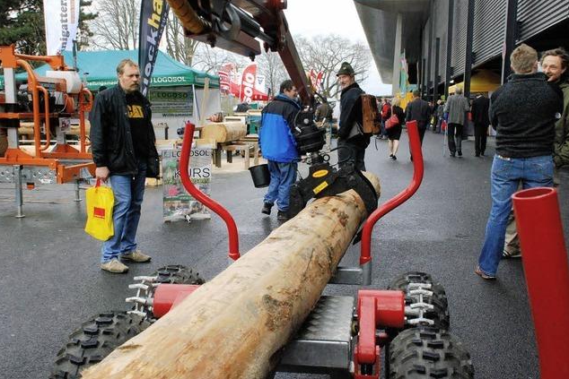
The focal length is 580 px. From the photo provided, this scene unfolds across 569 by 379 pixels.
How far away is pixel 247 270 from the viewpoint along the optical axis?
8.16 ft

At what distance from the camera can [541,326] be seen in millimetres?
1443

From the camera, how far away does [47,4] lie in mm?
11453

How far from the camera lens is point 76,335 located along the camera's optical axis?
2.62m

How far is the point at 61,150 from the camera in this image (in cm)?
951

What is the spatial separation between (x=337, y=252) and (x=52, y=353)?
1.99 m

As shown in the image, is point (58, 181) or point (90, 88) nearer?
point (58, 181)

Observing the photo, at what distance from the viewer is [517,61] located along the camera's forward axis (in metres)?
4.68

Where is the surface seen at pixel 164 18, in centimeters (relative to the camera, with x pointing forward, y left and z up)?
(732, 152, 217)

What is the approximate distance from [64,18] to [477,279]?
9.54m

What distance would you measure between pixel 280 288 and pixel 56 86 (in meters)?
7.53

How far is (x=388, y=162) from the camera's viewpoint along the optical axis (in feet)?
51.1

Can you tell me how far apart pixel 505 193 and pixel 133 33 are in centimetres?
4923

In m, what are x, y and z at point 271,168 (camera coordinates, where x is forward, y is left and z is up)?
(8.05, 0.18, 0.29)

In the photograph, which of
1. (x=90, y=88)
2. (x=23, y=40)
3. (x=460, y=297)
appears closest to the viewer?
(x=460, y=297)

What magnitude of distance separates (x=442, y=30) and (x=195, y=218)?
28984 millimetres

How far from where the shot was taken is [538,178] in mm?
4734

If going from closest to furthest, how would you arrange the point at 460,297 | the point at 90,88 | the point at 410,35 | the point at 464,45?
the point at 460,297, the point at 90,88, the point at 464,45, the point at 410,35

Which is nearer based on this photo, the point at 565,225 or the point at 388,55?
the point at 565,225

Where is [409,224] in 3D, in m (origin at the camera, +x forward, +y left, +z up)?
(7.70, -1.66, -0.47)

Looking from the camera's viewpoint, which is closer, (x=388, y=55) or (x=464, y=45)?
(x=464, y=45)

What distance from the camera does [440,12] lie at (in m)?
35.3

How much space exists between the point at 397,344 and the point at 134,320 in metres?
1.25
